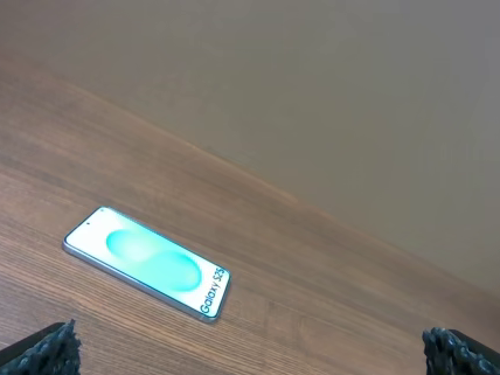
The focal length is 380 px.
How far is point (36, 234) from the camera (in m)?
0.315
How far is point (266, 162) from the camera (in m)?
0.621
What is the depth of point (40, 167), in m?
0.384
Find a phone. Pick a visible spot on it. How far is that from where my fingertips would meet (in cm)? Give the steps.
Where the fingertips would meet: pixel (257, 345), depth ≈ 9.5 cm
Phone: pixel (111, 241), depth ≈ 34.2 cm
Forward = object depth − fingertip depth = 34.2 − 9.5 = 24.7 cm
Right of the fingertips ≈ -13.5 cm
Down from the fingertips ≈ -0.7 cm
Total distance = √(forward² + right² + down²) = √(24.7² + (-13.5)² + (-0.7)²) = 28.2 cm
